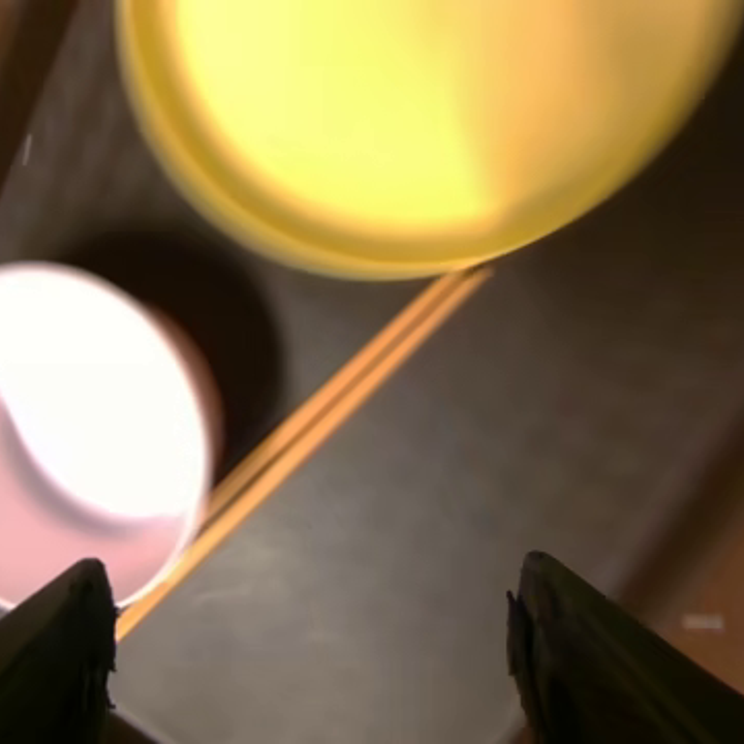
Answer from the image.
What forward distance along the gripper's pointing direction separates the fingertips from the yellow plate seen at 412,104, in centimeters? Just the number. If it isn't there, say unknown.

17.2

